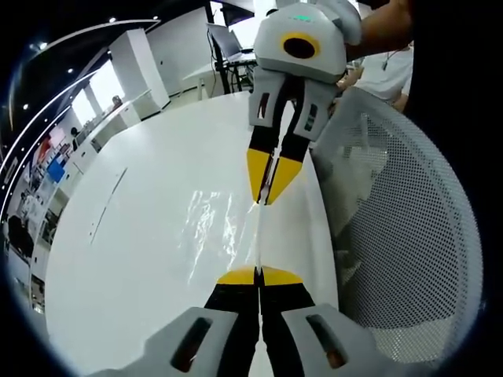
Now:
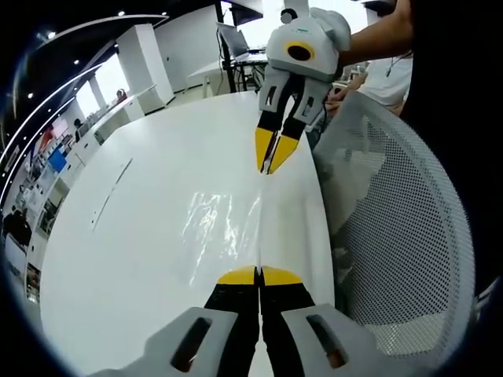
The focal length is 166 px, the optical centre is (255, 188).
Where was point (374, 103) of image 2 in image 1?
[374, 99]
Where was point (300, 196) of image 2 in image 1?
[301, 198]
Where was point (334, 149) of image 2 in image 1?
[333, 148]
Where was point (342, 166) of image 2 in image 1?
[342, 165]
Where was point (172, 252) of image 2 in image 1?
[173, 261]
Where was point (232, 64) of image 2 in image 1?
[224, 65]
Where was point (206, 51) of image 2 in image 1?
[199, 53]
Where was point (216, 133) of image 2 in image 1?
[212, 136]
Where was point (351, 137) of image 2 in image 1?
[351, 135]
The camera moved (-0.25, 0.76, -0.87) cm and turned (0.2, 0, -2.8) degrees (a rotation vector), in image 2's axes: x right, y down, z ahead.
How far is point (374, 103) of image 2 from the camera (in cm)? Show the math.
In image 1: (374, 99)
Lens distortion: too large to triangulate
Estimated depth ≈ 19.1 cm
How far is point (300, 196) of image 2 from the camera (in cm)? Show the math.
In image 1: (301, 198)
Lens distortion: small
Without the rotation = (301, 198) rotated by (-0.2, 0, 2.8) degrees = (300, 201)
Shift in y = 201 - 196 = 5 px, too small to triangulate
Estimated depth ≈ 28.3 cm
